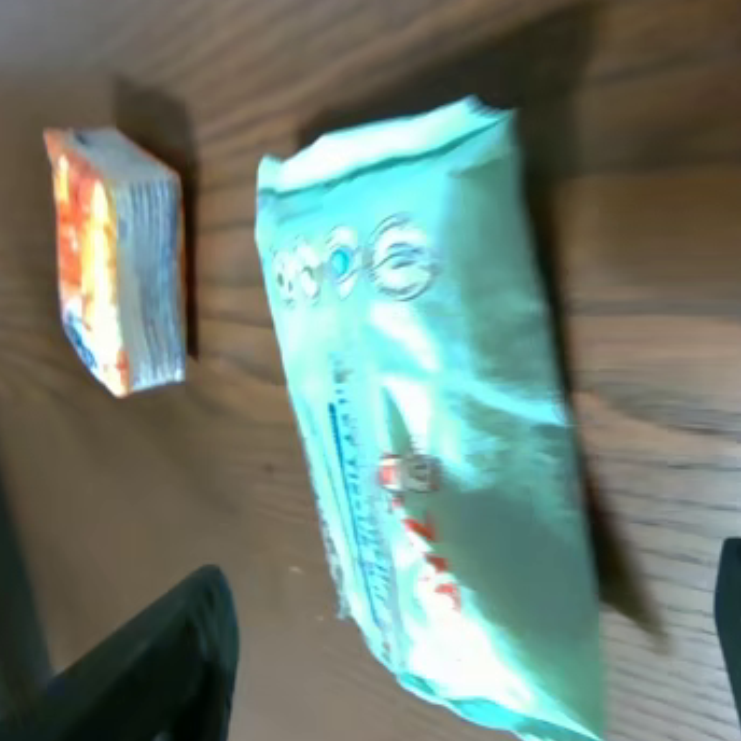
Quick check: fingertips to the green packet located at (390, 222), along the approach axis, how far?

Around 5.3 centimetres

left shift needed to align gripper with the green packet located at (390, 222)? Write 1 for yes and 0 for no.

1

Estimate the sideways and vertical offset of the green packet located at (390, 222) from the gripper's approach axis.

1.2 centimetres left and 4.1 centimetres up

